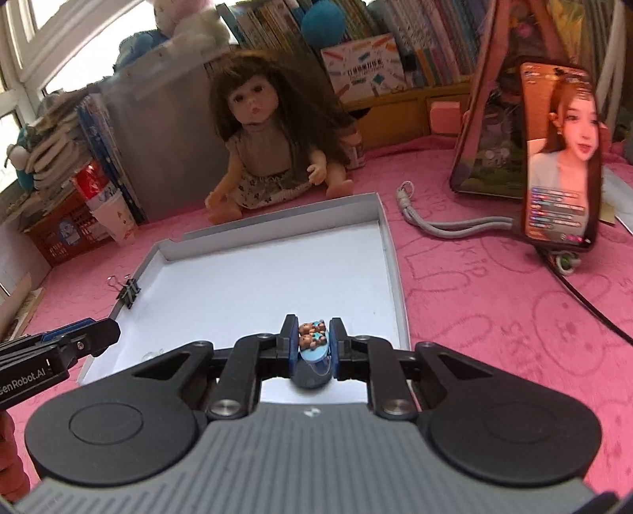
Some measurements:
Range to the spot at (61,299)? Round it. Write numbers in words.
Forty-three centimetres.
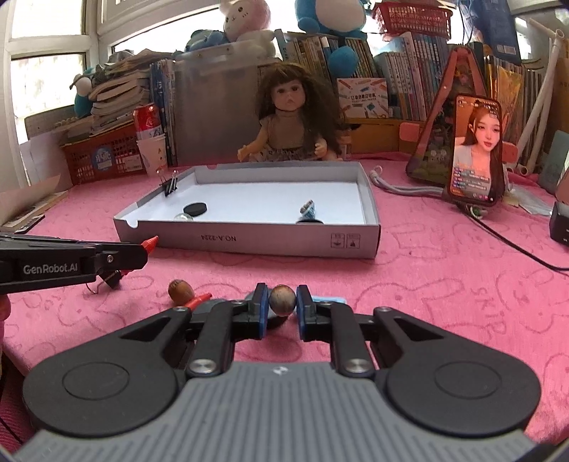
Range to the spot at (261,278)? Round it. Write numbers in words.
Twenty-three centimetres.
